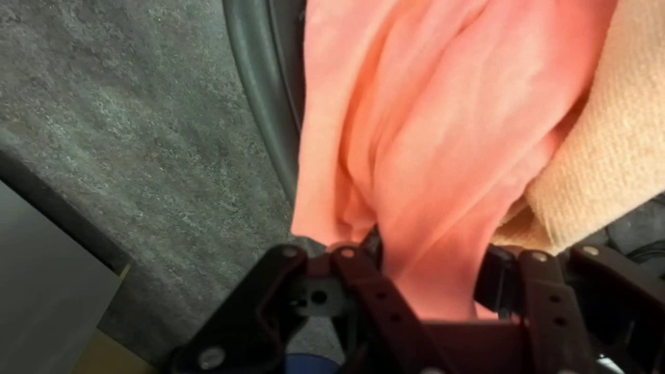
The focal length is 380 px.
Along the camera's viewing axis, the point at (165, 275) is 1.79 metres out.
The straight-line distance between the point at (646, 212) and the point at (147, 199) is 1.94 metres.
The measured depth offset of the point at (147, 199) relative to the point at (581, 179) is 1.39 metres.
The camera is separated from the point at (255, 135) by 1.32 metres.
